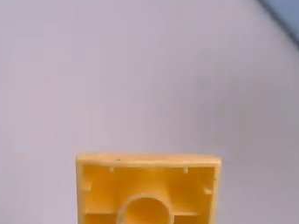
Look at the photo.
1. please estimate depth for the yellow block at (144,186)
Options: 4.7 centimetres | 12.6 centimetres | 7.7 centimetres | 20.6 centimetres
7.7 centimetres
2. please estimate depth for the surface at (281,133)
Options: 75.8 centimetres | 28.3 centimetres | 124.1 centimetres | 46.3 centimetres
46.3 centimetres
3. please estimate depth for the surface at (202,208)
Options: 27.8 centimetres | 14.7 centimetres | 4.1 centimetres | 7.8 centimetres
7.8 centimetres
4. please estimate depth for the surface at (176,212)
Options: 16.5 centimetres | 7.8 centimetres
7.8 centimetres
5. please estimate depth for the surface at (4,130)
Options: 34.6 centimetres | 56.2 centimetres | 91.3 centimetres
34.6 centimetres
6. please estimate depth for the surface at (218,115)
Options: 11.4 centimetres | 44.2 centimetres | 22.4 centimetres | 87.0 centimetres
44.2 centimetres
